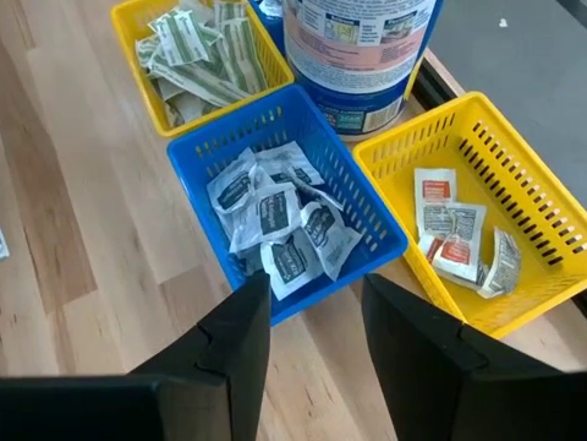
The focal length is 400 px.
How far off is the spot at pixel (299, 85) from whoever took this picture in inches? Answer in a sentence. The spot at pixel (299, 85) appears at a camera distance of 12.0 inches.
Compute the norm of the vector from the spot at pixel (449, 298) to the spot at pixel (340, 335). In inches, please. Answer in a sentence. The segment joining the spot at pixel (449, 298) and the spot at pixel (340, 335) has a length of 3.4 inches.
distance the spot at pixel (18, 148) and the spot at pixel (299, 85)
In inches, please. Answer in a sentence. The direct distance between the spot at pixel (18, 148) and the spot at pixel (299, 85) works out to 10.6 inches.
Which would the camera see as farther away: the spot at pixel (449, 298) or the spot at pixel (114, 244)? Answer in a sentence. Comparing the spot at pixel (449, 298) with the spot at pixel (114, 244), the object at greater depth is the spot at pixel (114, 244).
